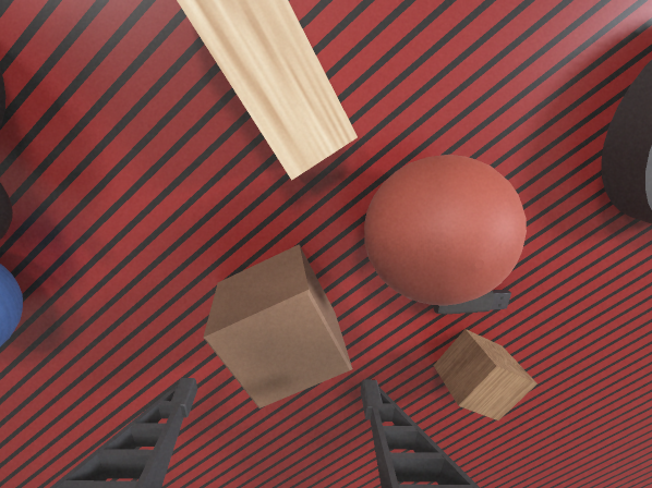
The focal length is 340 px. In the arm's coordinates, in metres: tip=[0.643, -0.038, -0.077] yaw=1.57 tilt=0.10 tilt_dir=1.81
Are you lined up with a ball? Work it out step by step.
Ball: pixel (445, 230)
Spot straight below the gripper: (278, 364)
Gap right in the picture: about 0.061 m
Gap up in the picture: about 0.069 m
Picture right, in the arm's axes = (cos(yaw), sin(yaw)) = (cos(1.57), sin(1.57)) = (0.001, 1.000)
Picture up, in the arm's axes = (-sin(yaw), cos(yaw)) = (-1.000, 0.001)
Move = gap right * picture right + gap up * picture up = 0.061 * (0.001, 1.000) + 0.069 * (-1.000, 0.001) = (-0.069, 0.061) m
New position = tip + move = (0.643, -0.038) + (-0.069, 0.061) = (0.574, 0.023) m
Length of the move = sqrt((-0.069)^2 + 0.061^2) = 0.092 m
Lined up (within 0.02 m)? 0.092 >= 0.02, so no
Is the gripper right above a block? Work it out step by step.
Block: pixel (274, 76)
Spot straight below the gripper: (278, 364)
Gap right in the picture: about 0.001 m
Gap up in the picture: about 0.118 m
Picture right, in the arm's axes = (cos(yaw), sin(yaw)) = (cos(1.57), sin(1.57)) = (0.001, 1.000)
Picture up, in the arm's axes = (-sin(yaw), cos(yaw)) = (-1.000, 0.001)
Move = gap right * picture right + gap up * picture up = 0.001 * (0.001, 1.000) + 0.118 * (-1.000, 0.001) = (-0.118, 0.001) m
New position = tip + move = (0.643, -0.038) + (-0.118, 0.001) = (0.525, -0.037) m
Length of the move = sqrt((-0.118)^2 + 0.001^2) = 0.118 m
Lined up (within 0.02 m)? 0.118 >= 0.02, so no
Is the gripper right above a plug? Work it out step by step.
Plug: pixel (478, 305)
Spot straight below the gripper: (278, 364)
Gap right in the picture: about 0.123 m
Gap up in the picture: about -0.002 m
Picture right, in the arm's axes = (cos(yaw), sin(yaw)) = (cos(1.57), sin(1.57)) = (0.001, 1.000)
Picture up, in the arm's axes = (-sin(yaw), cos(yaw)) = (-1.000, 0.001)
Move = gap right * picture right + gap up * picture up = 0.123 * (0.001, 1.000) + (-0.002) * (-1.000, 0.001) = (0.002, 0.123) m
New position = tip + move = (0.643, -0.038) + (0.002, 0.123) = (0.645, 0.085) m
Length of the move = sqrt(0.002^2 + 0.123^2) = 0.123 m
Lined up (within 0.02 m)? 0.123 >= 0.02, so no
